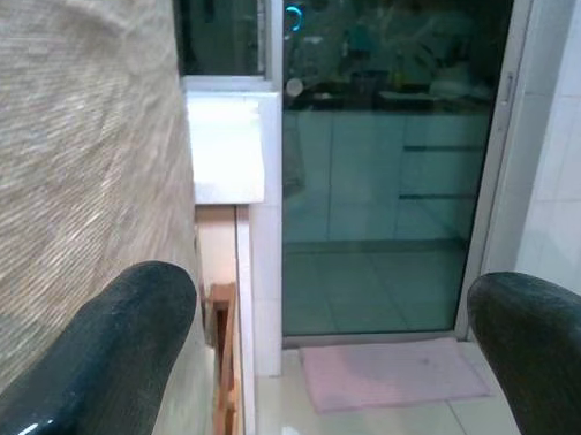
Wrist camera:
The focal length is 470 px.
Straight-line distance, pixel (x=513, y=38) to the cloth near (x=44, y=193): 126.3 centimetres.
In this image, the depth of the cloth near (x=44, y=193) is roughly 12.4 centimetres.
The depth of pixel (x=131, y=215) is 19.2 centimetres.
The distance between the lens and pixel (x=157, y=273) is 9.3 centimetres.
